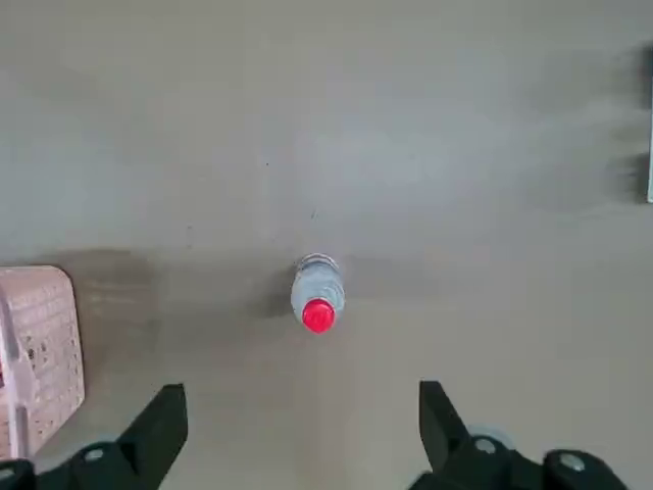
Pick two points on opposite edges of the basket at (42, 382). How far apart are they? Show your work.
True size ≈ 23.5 cm
Edge pixels: (42, 266), (42, 445)
Apparent size = 445 − 266 = 179 px
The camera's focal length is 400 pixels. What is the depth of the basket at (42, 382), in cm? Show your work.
Depth = focal length × true size ÷ apparent size = 400 × 23.5 ÷ 179 = 52.5 cm
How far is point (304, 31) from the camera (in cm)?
55.3
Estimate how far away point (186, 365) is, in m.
0.614
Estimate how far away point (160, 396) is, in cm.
13.3
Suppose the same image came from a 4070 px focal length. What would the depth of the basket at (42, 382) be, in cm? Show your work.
Depth = focal length × true size ÷ apparent size = 4070 × 23.5 ÷ 179 = 534.3 cm
